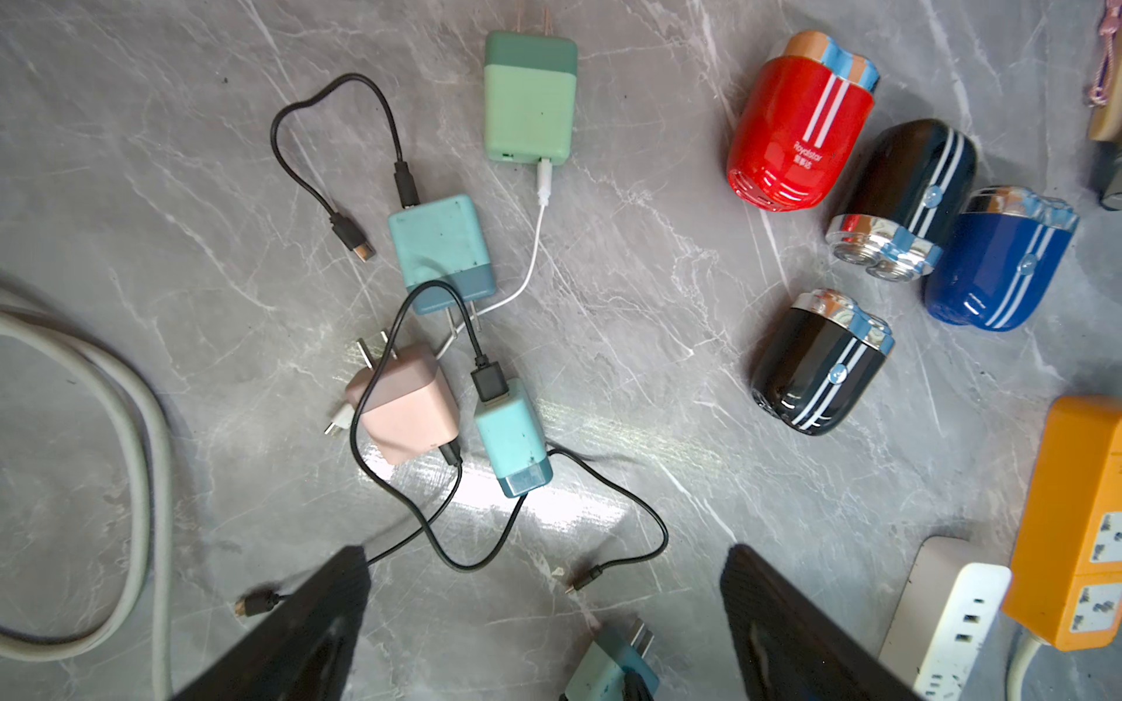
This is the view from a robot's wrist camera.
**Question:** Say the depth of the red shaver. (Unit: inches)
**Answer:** 7.2 inches from the camera.

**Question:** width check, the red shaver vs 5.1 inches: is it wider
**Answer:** No.

